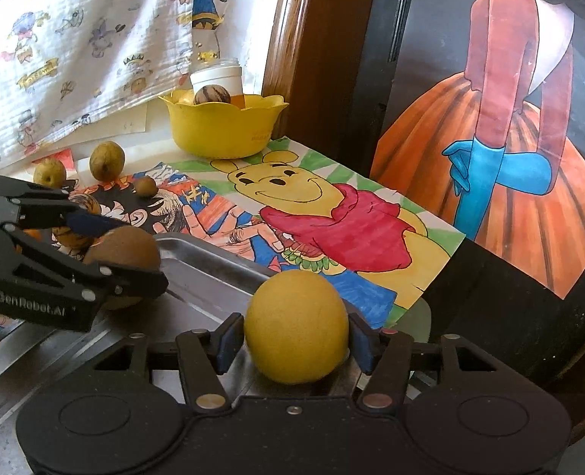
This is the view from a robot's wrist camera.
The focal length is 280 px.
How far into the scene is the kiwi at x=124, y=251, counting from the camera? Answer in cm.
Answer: 15 centimetres or so.
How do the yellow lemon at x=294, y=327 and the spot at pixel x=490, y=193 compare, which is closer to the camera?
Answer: That would be the yellow lemon at x=294, y=327.
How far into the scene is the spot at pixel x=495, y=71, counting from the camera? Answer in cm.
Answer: The depth is 39 centimetres.
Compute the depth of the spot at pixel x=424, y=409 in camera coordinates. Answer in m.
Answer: Looks like 0.05 metres.
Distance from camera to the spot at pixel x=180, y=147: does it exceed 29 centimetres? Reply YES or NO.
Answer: YES
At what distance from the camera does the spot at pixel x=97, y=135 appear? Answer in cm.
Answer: Approximately 39 centimetres.
